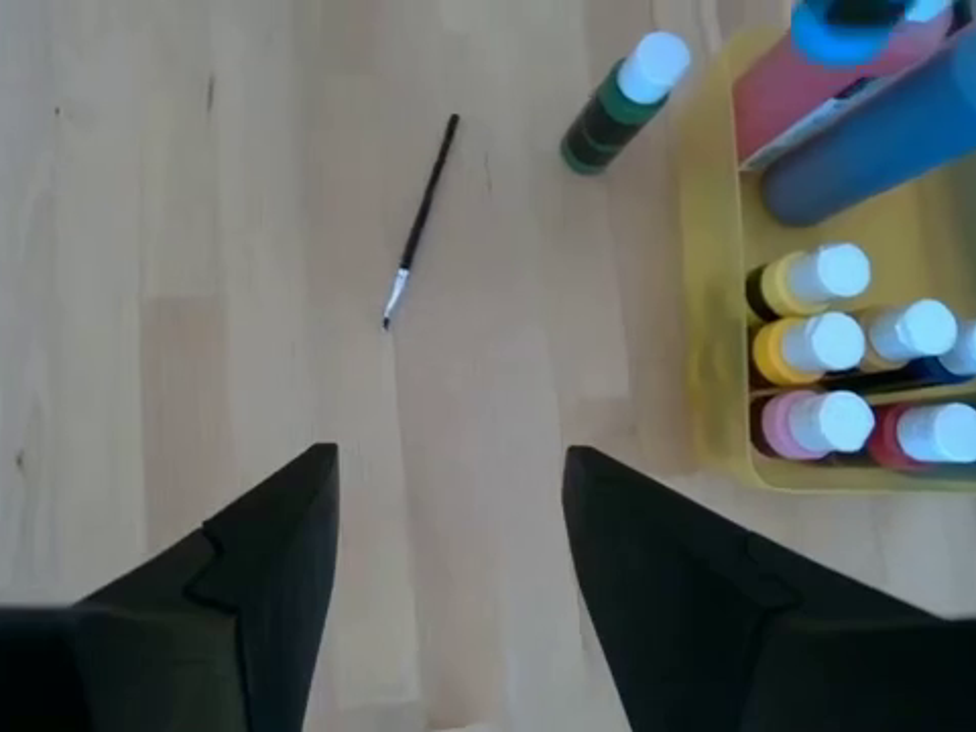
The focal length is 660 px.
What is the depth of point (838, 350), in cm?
30.1
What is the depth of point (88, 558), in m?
0.348
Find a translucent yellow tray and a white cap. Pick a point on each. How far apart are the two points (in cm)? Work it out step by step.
Translucent yellow tray: pixel (954, 232), depth ≈ 42.6 cm
White cap: pixel (655, 64), depth ≈ 31.5 cm
Offset in the image plane ≈ 24.5 cm
Depth offset = 42.6 − 31.5 = 11.1 cm
Total distance = √(offset in the image plane² + depth offset²) = √(24.5² + 11.1²) = 26.9 cm
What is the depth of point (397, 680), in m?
0.355
